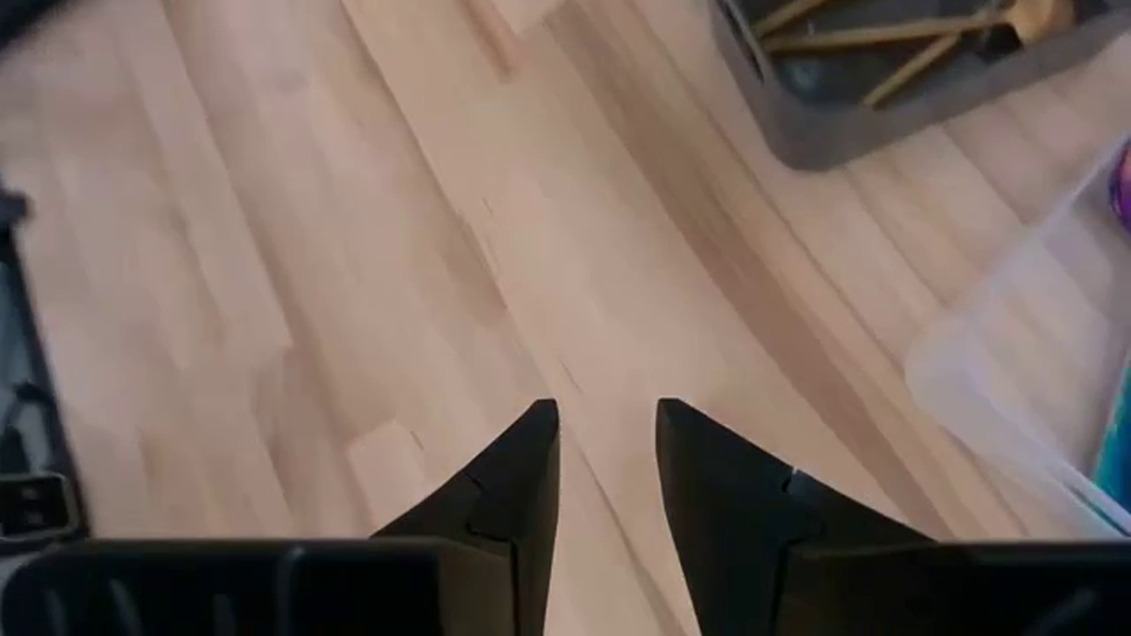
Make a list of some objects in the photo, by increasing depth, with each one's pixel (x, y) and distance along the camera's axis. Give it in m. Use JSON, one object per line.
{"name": "teal object", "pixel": [1112, 472], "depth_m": 0.258}
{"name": "purple round object", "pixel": [1121, 177], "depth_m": 0.263}
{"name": "black plastic part", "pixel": [806, 110], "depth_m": 0.274}
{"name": "clear plastic container", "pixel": [1025, 371], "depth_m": 0.277}
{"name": "wooden spoon", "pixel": [937, 50], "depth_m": 0.312}

